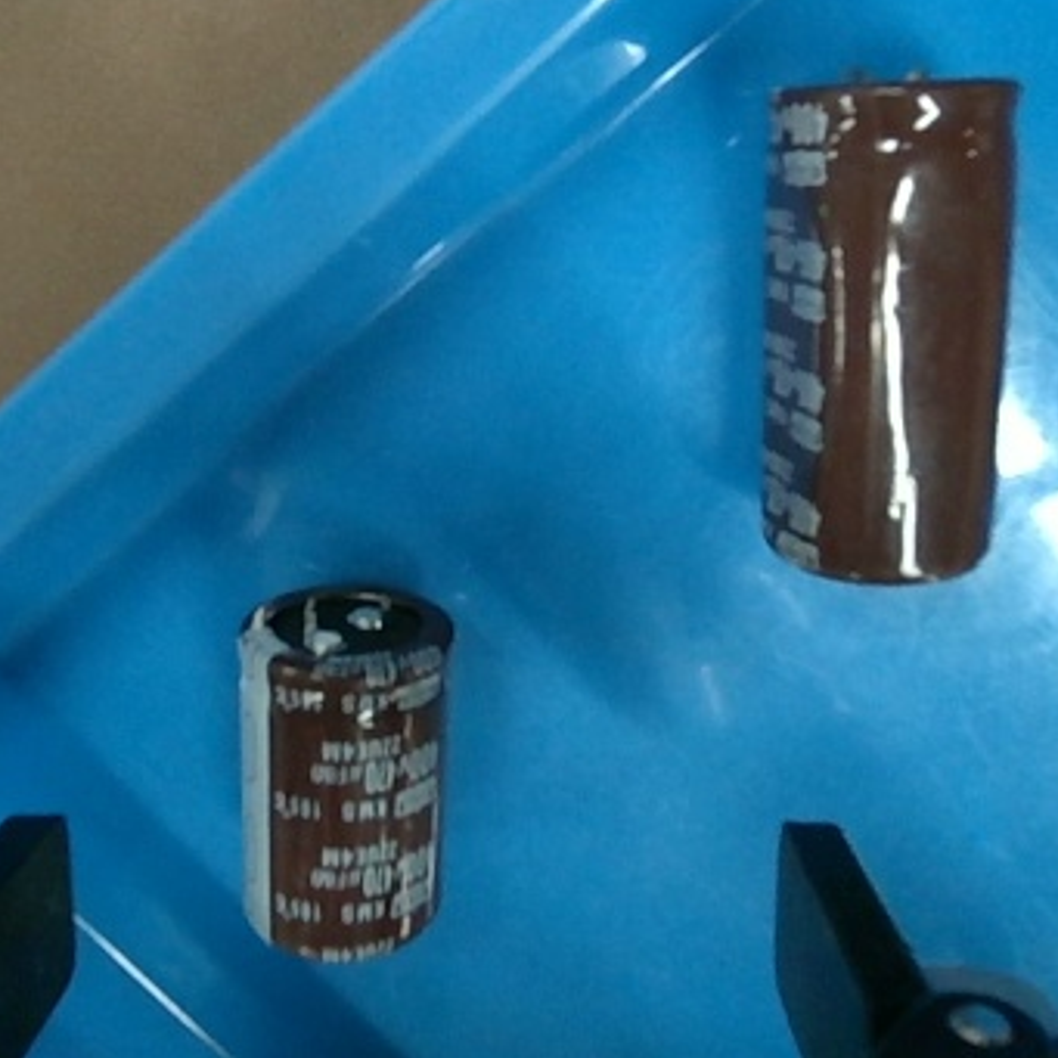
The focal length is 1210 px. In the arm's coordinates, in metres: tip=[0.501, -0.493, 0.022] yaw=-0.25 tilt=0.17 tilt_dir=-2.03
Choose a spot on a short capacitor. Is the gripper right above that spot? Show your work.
Short capacitor: pixel (349, 764)
Where the gripper would land: (425, 877)
Error right in the picture ≈ -0.009 m
Error up in the picture ≈ 0.020 m
Picture right, in the arm's axes = (cos(yaw), sin(yaw)) = (cos(-0.25), sin(-0.25)) = (0.969, -0.247)
Picture up, in the arm's axes = (-sin(yaw), cos(yaw)) = (0.247, 0.969)
Move = error right * picture right + error up * picture up = -0.009 * (0.969, -0.247) + 0.020 * (0.247, 0.969) = (-0.004, 0.022) m
Goal = tip + move = (0.501, -0.493) + (-0.004, 0.022) = (0.497, -0.471) m
Length of the move = sqrt((-0.004)^2 + 0.022^2) = 0.022 m
Lined up (within 0.02 m)? 0.022 >= 0.02, so no
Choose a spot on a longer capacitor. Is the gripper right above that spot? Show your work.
Longer capacitor: pixel (892, 327)
Where the gripper would land: (425, 877)
Error right in the picture ≈ 0.057 m
Error up in the picture ≈ 0.077 m
Picture right, in the arm's axes = (cos(yaw), sin(yaw)) = (cos(-0.25), sin(-0.25)) = (0.969, -0.247)
Picture up, in the arm's axes = (-sin(yaw), cos(yaw)) = (0.247, 0.969)
Move = error right * picture right + error up * picture up = 0.057 * (0.969, -0.247) + 0.077 * (0.247, 0.969) = (0.074, 0.061) m
Goal = tip + move = (0.501, -0.493) + (0.074, 0.061) = (0.575, -0.432) m
Length of the move = sqrt(0.074^2 + 0.061^2) = 0.096 m
Lined up (within 0.02 m)? 0.096 >= 0.02, so no
